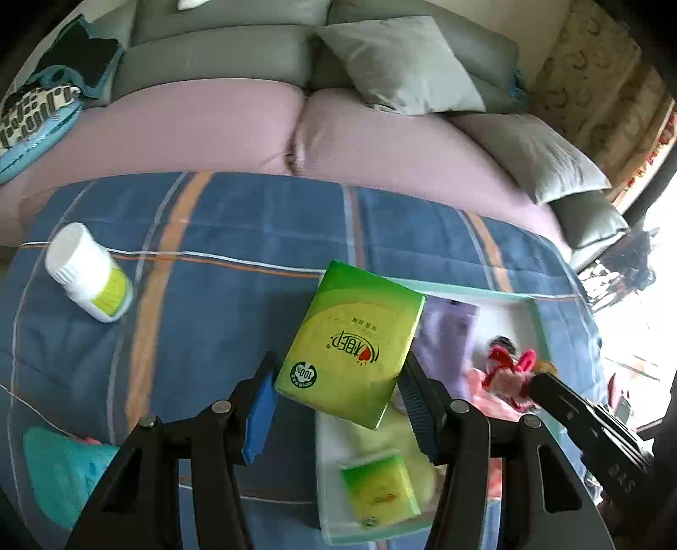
1. Say the depth of the point at [397, 266]. Roughly is fine. Tell me briefly.
Around 11 in.
2. Please determine how far apart the blue plaid blanket at pixel [237, 229] and the point at [346, 356] are. Roughly is fine. Tell me briefly.
About 9 in, straight-line.
3. Do you have the green tissue pack in sight? Yes or no?
yes
